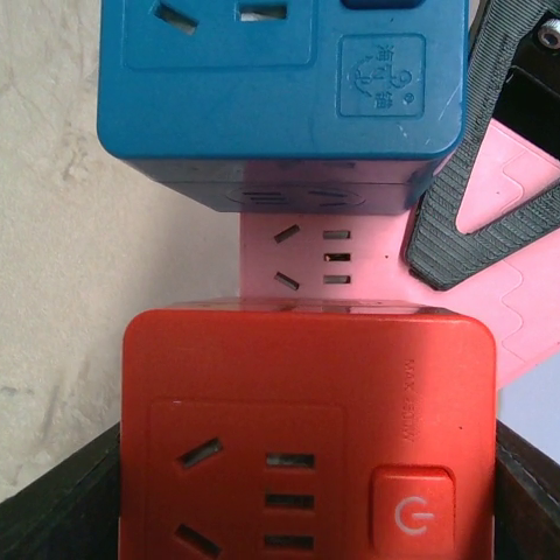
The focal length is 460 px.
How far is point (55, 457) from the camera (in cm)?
21.2
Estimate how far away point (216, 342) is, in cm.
7.0
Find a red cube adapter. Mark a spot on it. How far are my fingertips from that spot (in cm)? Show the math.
Where the fingertips would meet: pixel (305, 436), depth ~ 9.6 cm
Red cube adapter: pixel (321, 431), depth ~ 6.9 cm
Forward = object depth - fingertip depth = 6.9 - 9.6 = -2.7 cm
Right of the fingertips ~ 0.2 cm
Down from the fingertips ~ -1.0 cm
Distance = sqrt(forward**2 + right**2 + down**2) = sqrt((-2.7)**2 + 0.2**2 + (-1.0)**2) = 2.9 cm
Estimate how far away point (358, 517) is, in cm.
6.2
